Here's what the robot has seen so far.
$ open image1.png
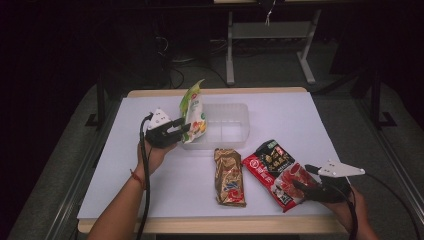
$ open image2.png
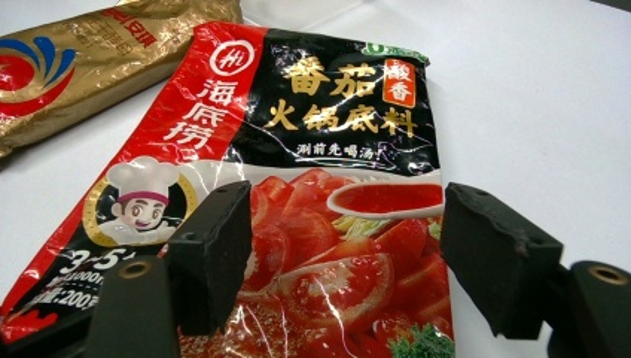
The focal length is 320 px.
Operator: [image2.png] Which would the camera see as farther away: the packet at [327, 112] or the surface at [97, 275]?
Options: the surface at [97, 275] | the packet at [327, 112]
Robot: the packet at [327, 112]
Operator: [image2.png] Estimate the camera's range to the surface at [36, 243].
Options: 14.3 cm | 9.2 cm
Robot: 14.3 cm
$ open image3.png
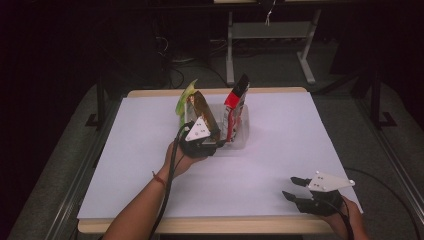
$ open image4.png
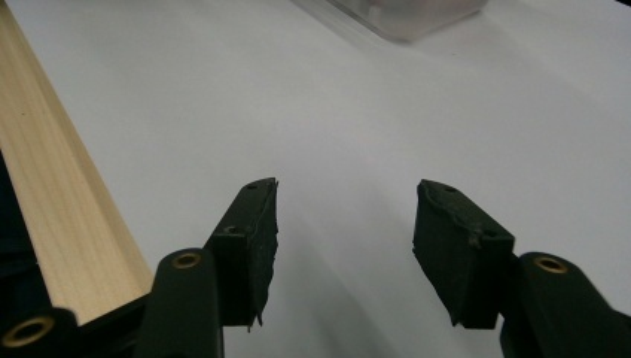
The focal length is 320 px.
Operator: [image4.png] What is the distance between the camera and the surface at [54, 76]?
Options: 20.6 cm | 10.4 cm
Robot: 20.6 cm
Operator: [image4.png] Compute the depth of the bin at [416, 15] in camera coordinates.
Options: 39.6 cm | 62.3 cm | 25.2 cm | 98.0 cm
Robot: 25.2 cm
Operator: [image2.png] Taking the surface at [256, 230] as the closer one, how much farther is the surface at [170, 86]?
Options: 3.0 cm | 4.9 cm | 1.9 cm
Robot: 4.9 cm
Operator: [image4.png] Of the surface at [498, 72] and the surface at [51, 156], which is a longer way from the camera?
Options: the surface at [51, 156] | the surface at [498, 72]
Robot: the surface at [498, 72]
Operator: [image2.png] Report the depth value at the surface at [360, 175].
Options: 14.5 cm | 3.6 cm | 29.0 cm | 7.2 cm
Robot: 14.5 cm
